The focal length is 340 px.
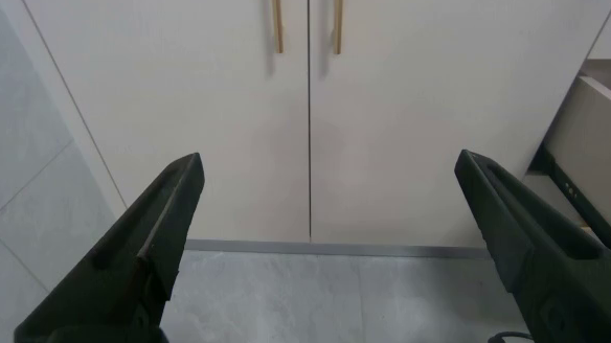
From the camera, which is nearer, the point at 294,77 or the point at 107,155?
the point at 294,77

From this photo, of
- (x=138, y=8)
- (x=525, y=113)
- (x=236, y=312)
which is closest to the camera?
(x=138, y=8)

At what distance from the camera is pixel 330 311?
768mm

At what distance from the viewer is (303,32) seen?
19.52 inches

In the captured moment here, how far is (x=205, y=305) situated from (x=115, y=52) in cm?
56.9

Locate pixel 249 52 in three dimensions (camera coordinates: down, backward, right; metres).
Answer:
(-0.178, -0.516, -0.085)

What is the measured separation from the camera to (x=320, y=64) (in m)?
0.525

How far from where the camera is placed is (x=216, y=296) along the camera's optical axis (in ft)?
2.646

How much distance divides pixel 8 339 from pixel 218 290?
1.305 feet

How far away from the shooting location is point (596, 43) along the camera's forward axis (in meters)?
0.490

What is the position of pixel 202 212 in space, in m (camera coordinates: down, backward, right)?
(0.090, -0.732, -0.223)

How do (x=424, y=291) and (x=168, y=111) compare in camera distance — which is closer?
(x=168, y=111)

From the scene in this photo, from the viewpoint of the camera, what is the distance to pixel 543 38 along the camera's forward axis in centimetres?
48.7

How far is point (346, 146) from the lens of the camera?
2.030 ft

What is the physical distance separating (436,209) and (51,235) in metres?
0.730

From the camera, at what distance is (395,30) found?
49.0 cm

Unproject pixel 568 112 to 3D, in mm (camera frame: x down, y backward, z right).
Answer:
(-96, -545, 428)

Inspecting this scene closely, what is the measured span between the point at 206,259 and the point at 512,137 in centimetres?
74.8

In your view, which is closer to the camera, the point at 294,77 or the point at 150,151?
the point at 294,77

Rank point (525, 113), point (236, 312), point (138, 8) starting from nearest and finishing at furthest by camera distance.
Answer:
point (138, 8)
point (525, 113)
point (236, 312)

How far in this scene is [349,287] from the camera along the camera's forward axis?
2.680ft

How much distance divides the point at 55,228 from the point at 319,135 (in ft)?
1.617

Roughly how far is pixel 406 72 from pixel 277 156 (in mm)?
266
